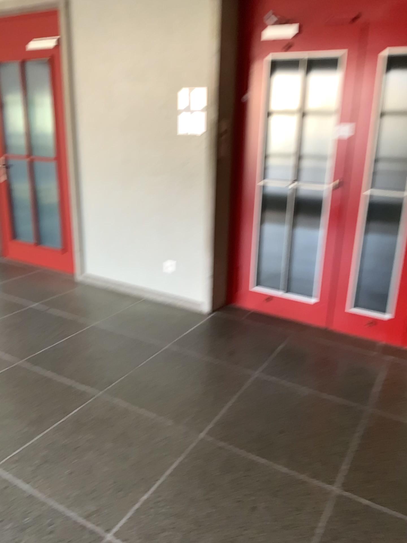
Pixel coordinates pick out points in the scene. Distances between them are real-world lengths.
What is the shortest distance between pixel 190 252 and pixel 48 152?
1.81 m

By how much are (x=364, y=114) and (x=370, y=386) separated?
1744 millimetres

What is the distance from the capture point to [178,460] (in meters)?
2.07

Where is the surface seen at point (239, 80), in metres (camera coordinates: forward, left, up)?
(3.32, -0.26, 1.39)

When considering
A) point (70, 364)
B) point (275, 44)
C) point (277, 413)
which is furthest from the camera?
point (275, 44)

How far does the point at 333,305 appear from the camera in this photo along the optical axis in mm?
3447

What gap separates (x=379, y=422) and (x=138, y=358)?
1486 millimetres

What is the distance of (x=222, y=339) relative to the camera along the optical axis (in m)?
3.24

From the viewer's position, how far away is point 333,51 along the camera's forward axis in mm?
2992

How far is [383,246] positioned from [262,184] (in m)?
1.00

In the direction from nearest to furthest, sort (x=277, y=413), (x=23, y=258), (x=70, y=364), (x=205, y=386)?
(x=277, y=413) → (x=205, y=386) → (x=70, y=364) → (x=23, y=258)

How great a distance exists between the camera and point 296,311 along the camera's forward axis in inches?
142

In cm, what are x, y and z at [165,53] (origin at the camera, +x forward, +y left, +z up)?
(337, 29, 161)

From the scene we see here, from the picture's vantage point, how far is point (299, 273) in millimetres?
3523

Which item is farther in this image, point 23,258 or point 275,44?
point 23,258

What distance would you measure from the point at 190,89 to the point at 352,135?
3.95ft

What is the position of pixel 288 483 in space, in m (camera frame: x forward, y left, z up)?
(1.96, -0.36, -0.92)

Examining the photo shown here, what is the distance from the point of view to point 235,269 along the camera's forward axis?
3787mm

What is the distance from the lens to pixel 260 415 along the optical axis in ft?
7.92

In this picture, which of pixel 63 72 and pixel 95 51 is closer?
pixel 95 51

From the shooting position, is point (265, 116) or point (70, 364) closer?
point (70, 364)

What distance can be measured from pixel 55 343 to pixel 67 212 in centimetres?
167

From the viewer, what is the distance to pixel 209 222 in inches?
140
